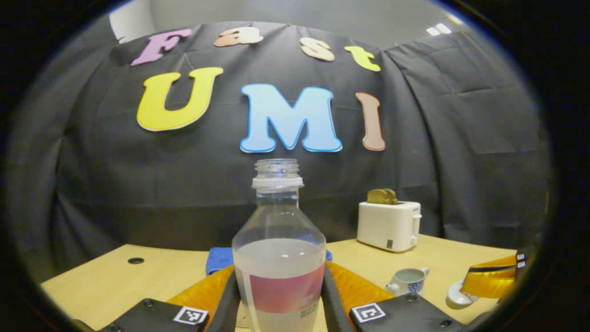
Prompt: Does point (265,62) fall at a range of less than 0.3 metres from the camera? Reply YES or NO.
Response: NO

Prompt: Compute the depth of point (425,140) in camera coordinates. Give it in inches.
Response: 38.3

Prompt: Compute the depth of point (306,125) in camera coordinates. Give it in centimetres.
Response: 67.0

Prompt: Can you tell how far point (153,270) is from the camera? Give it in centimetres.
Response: 31.1

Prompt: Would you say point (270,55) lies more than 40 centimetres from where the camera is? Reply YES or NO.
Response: YES

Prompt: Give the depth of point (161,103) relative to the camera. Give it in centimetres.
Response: 52.5

